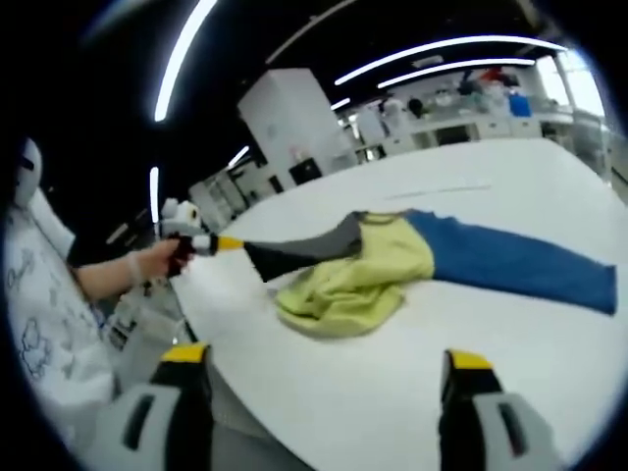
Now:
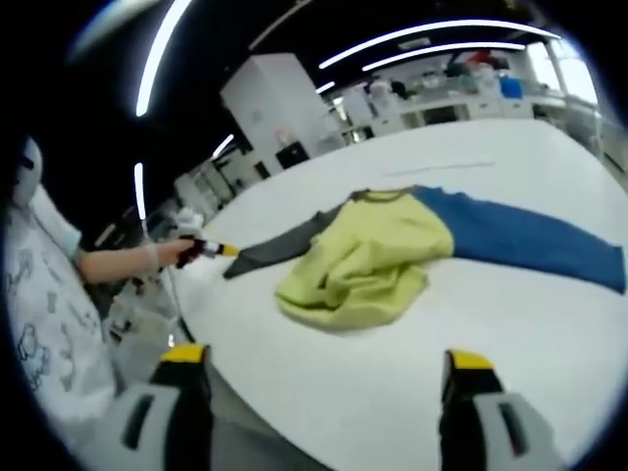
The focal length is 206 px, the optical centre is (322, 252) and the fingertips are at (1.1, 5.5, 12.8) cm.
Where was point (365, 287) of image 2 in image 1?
[344, 301]
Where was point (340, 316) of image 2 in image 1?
[321, 325]
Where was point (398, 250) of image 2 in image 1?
[382, 271]
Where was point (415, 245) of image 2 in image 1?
[398, 267]
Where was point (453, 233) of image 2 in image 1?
[435, 256]
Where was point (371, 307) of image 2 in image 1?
[349, 320]
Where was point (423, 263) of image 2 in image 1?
[403, 284]
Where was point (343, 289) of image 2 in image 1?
[326, 303]
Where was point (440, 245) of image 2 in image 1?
[420, 268]
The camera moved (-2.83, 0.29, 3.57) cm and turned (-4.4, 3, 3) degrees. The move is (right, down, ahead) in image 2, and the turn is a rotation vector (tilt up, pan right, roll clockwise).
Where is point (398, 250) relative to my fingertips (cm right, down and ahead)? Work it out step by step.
In image 1: (382, 271)
Lens distortion: too large to triangulate
Estimated depth ≈ 23.5 cm
Right of the camera ≈ 9.1 cm
Down from the camera ≈ -0.2 cm
Offset = (right, down, depth) - fingertips = (9.1, -0.2, 23.5) - (1.1, 5.5, 12.8) = (8.0, -5.7, 10.7) cm
If I closed now, would that point be between the fingertips? no
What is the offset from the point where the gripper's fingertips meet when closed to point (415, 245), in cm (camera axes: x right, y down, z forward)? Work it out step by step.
In image 1: (398, 267)
Lens distortion: too large to triangulate
Estimated depth ≈ 23.6 cm
Right of the camera ≈ 11.4 cm
Down from the camera ≈ -0.8 cm
Offset = (right, down, depth) - fingertips = (11.4, -0.8, 23.6) - (1.1, 5.5, 12.8) = (10.3, -6.3, 10.8) cm
If I closed now, would that point be between the fingertips? no
